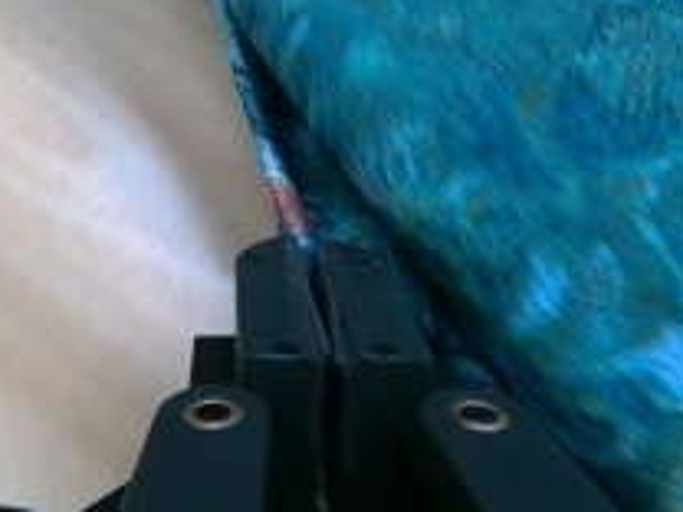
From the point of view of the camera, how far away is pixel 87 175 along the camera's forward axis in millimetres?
134

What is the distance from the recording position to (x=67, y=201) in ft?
0.428

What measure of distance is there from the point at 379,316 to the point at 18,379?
0.067 meters

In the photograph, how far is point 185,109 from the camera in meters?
0.144

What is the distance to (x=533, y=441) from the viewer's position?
0.070m

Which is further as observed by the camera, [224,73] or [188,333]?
[224,73]

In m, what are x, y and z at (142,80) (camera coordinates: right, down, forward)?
(-0.042, -0.037, 0.147)

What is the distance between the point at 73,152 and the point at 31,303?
0.033 metres

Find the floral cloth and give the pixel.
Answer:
(668, 185)

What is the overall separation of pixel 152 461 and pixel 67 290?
2.75 inches

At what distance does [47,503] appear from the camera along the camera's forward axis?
0.106 meters

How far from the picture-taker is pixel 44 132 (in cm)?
13.7

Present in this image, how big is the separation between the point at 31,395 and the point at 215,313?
1.33 inches

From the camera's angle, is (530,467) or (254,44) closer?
(530,467)

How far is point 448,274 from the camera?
0.325 ft

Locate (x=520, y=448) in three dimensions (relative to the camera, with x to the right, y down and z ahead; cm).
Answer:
(1.6, 1.8, 6.8)

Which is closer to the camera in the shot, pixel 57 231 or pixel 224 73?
pixel 57 231

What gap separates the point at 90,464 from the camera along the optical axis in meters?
0.109
